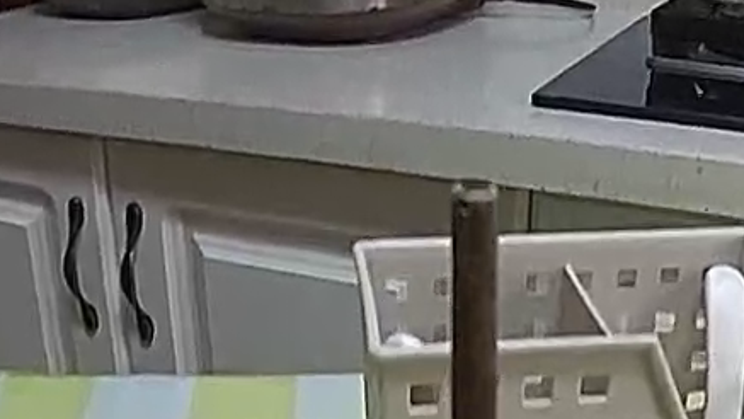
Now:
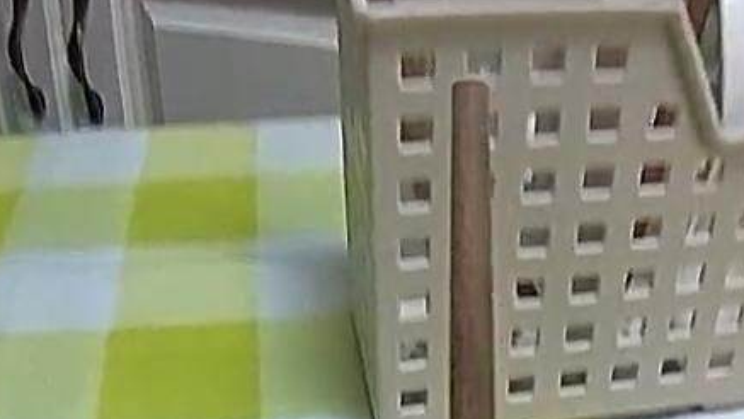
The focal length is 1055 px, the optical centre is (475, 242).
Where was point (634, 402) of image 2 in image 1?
out of view
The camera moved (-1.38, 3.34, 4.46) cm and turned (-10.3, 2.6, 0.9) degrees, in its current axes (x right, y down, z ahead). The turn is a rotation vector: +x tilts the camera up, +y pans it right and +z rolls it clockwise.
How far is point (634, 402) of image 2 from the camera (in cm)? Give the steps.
Same point in image 1: out of view, so can't triangulate
Depth by eye ≈ 33.9 cm
